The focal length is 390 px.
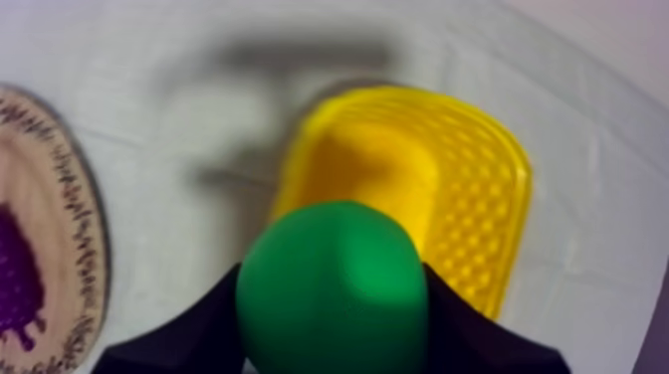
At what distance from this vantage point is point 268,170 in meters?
0.333

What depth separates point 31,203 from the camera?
276 mm

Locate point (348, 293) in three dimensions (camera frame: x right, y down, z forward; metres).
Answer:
(0.001, 0.027, 0.097)

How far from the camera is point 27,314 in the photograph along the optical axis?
255 millimetres

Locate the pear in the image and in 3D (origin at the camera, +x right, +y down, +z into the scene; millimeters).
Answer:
[334,288], at (-3, 26, 97)

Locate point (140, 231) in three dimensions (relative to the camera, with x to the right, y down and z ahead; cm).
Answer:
(-18.2, 3.8, 30.8)

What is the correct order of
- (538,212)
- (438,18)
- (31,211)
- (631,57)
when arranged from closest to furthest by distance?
(31,211) < (438,18) < (538,212) < (631,57)

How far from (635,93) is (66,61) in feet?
2.357

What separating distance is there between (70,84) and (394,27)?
1.037 feet

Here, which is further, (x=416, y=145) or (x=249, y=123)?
(x=416, y=145)

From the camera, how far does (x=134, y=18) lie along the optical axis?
29.2 centimetres

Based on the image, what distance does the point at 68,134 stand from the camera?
283 millimetres

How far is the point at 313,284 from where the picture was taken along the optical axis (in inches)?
3.85

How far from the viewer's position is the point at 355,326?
0.095m

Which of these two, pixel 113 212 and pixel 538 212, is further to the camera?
pixel 538 212

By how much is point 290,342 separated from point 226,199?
24.8 centimetres

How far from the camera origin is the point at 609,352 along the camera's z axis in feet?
1.544

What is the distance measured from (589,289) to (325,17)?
0.476m
